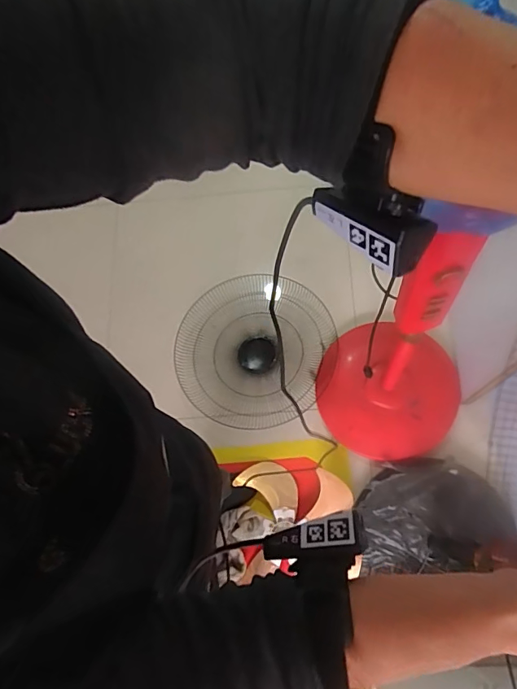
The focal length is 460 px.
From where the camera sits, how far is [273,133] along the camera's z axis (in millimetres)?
223

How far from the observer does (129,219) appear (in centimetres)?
181.3

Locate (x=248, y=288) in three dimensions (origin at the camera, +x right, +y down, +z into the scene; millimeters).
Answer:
(-32, -189, 1608)

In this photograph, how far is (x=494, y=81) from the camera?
0.172 metres

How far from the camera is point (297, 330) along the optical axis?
153.4 cm

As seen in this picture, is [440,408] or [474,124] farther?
[440,408]

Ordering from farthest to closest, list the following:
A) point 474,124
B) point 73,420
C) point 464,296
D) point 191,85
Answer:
point 464,296 > point 73,420 > point 191,85 > point 474,124

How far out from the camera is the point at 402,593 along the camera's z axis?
27.9 cm

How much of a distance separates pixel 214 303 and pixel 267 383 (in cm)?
34.6

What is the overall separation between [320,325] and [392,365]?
274 millimetres

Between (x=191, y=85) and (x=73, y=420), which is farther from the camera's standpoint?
(x=73, y=420)

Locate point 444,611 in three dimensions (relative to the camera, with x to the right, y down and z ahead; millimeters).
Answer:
(110, 159, 262)

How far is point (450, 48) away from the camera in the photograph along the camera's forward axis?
7.10 inches

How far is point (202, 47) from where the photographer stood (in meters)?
0.200

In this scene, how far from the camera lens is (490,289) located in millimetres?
1212

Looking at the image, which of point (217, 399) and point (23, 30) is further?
point (217, 399)

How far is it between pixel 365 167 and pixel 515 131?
0.209 ft

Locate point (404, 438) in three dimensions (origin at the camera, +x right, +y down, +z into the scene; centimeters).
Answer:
(42.3, 27.6, 131.1)

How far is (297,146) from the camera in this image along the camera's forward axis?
22.6 centimetres

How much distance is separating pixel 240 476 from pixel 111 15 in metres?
1.313

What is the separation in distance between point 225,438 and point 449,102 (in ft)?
4.296

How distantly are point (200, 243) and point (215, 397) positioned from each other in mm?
637

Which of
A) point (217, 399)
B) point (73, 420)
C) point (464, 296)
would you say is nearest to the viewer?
point (73, 420)
